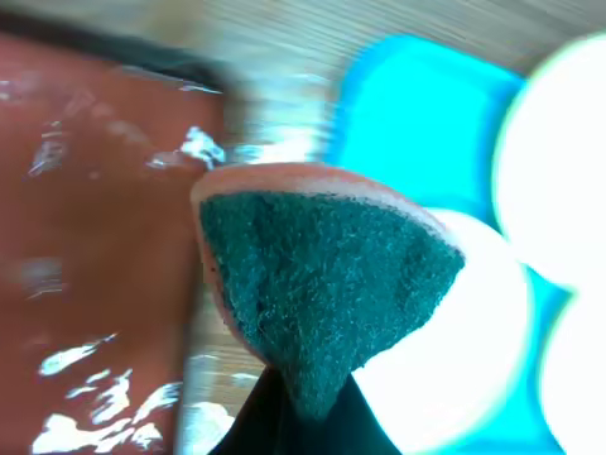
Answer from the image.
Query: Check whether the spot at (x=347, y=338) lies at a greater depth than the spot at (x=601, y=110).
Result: no
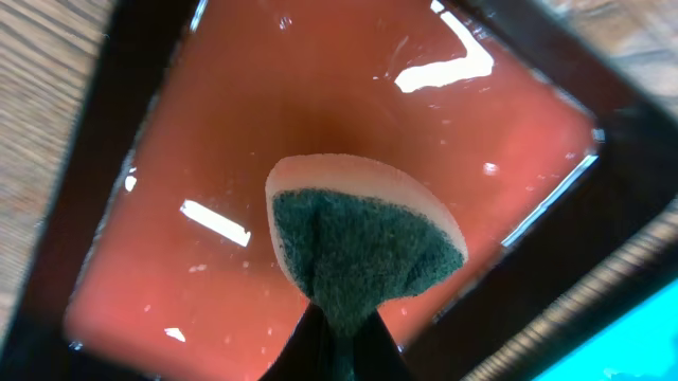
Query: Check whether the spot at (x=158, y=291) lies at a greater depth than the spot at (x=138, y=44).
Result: yes
